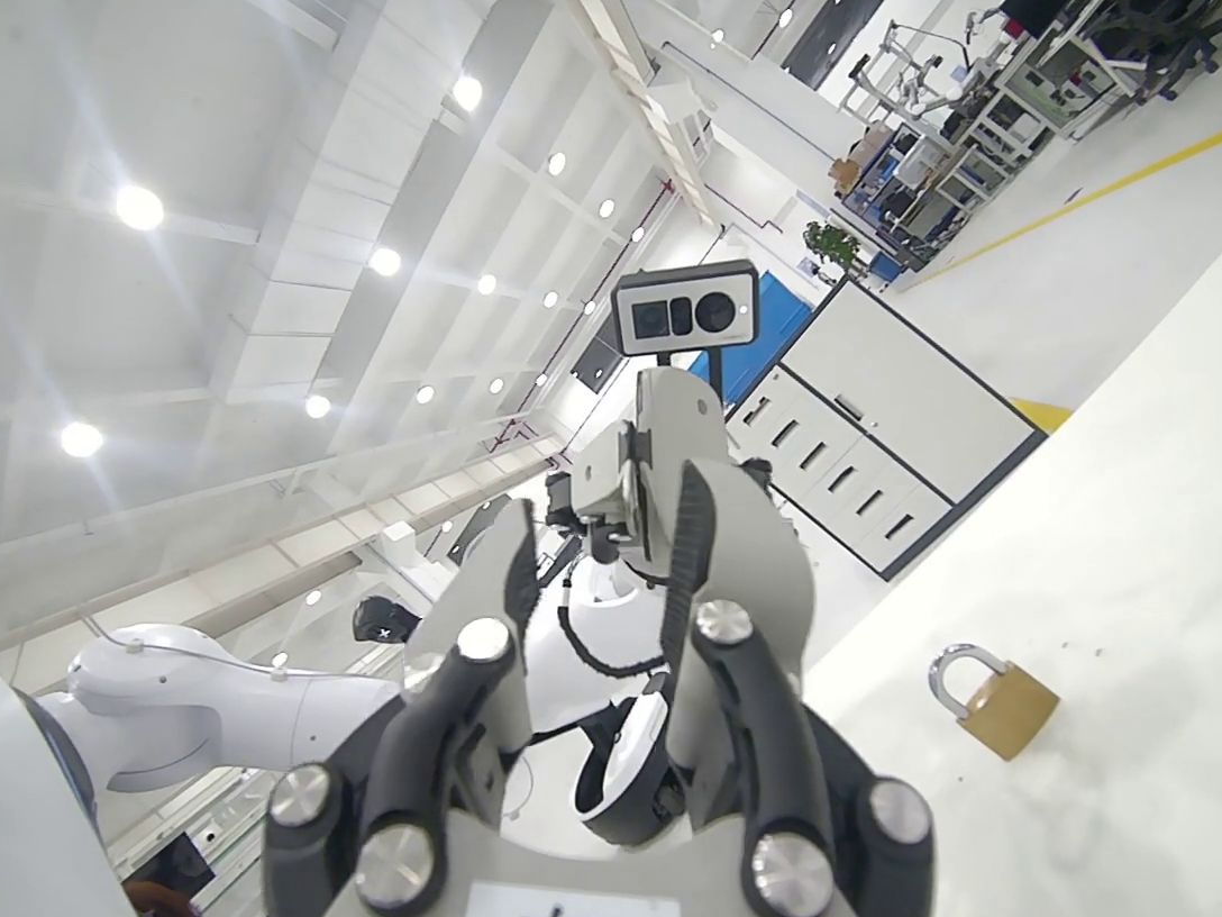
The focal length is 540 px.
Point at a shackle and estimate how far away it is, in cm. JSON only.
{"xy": [936, 677], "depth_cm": 28.7}
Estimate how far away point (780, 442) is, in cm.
177.8
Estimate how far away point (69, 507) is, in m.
3.435
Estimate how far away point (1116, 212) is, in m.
2.303
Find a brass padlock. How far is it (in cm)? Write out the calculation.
Location: (1004, 710)
Endpoints: (962, 727), (1012, 662)
Size in pixels = sqrt((1012 - 962)^2 + (727 - 662)^2) = 82 px
Real size: about 4.3 cm
Depth = focal length * real size / size in pixels = 540 * 4.3 / 82 = 28.3 cm
